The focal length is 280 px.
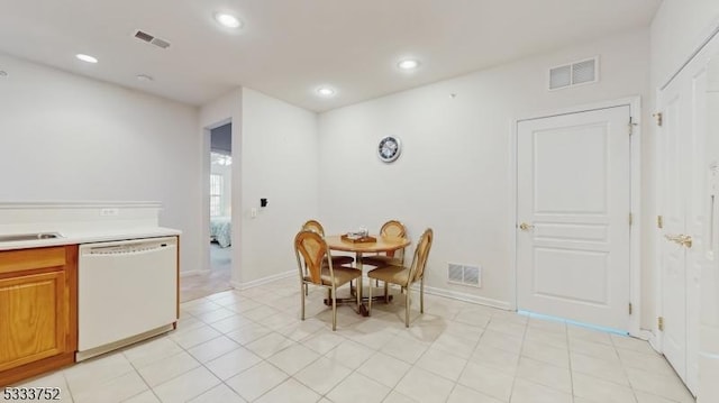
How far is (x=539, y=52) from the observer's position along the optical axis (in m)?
2.88

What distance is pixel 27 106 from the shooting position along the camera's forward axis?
3143 millimetres

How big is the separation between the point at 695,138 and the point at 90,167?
578 cm

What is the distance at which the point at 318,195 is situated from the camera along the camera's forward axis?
4895 mm

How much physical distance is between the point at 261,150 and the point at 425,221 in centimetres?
247

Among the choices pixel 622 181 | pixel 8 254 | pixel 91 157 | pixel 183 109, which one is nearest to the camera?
pixel 8 254

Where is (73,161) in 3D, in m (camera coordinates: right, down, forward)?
(-3.51, -0.50, 3.48)

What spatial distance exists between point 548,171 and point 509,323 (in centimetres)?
156

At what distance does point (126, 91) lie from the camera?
3.88m

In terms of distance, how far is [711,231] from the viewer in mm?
1347

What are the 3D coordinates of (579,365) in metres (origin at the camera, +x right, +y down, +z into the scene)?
(1.59, 1.19, 2.06)

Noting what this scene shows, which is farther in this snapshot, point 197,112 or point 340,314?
point 197,112

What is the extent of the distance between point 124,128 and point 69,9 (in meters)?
1.96

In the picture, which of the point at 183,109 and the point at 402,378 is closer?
the point at 402,378

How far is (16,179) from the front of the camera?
3.10 metres

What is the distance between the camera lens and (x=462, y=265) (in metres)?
3.39

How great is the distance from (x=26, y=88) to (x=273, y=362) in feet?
13.2

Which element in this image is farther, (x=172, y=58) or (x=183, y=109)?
(x=183, y=109)

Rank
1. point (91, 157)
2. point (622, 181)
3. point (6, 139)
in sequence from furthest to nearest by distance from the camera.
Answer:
point (91, 157) > point (6, 139) > point (622, 181)

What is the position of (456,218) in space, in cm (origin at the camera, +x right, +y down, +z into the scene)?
(118, 20, 344)

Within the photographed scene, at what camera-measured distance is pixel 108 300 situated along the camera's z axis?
2.15 metres

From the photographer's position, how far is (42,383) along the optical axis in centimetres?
184

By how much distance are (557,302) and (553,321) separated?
0.63 feet
